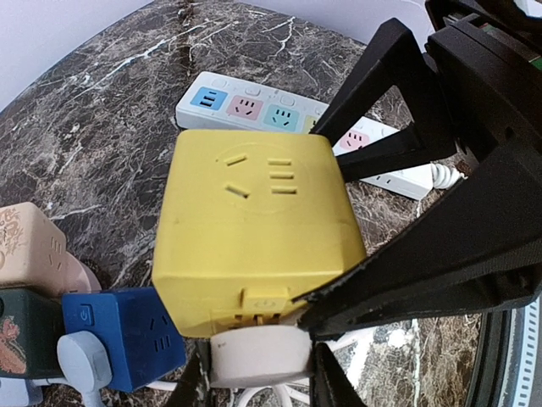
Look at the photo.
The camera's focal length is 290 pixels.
Q1. Relative to the gripper, is the white plug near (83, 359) on the right or the left in this photo?
[a] left [b] right
A1. a

Q2. Seen from the camera, does the white plug appear closer or farther than the yellow cube socket?
[a] farther [b] closer
A2. a

Q3. in this photo, which way does the yellow cube socket have to slide to end up at the white plug: right or left?
[a] right [b] left
A3. b

